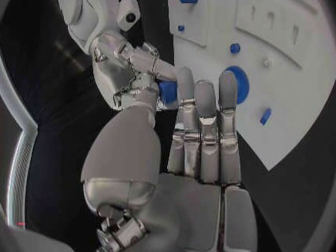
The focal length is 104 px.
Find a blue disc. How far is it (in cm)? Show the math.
Pixel: (239, 83)
Edge pixels: (233, 65), (245, 100)
Size in pixels = √((245 − 233)² + (100 − 65)²) = 37 px
True size ≈ 5.5 cm
Depth = focal length × true size ÷ size in pixels = 104 × 5.5 ÷ 37 = 15.5 cm
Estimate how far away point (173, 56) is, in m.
0.352
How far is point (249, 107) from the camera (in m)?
0.160
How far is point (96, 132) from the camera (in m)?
0.733
